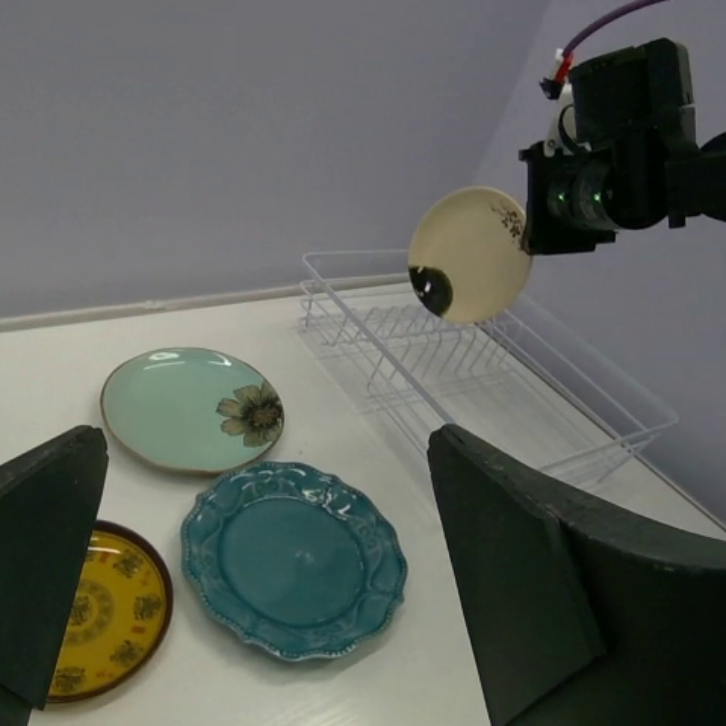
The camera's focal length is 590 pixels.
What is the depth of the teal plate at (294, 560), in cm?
51.4
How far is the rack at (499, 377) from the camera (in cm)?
84.1
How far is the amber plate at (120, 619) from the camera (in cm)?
45.7
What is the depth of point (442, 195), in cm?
99.7
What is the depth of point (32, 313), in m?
0.741
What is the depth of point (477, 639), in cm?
11.7
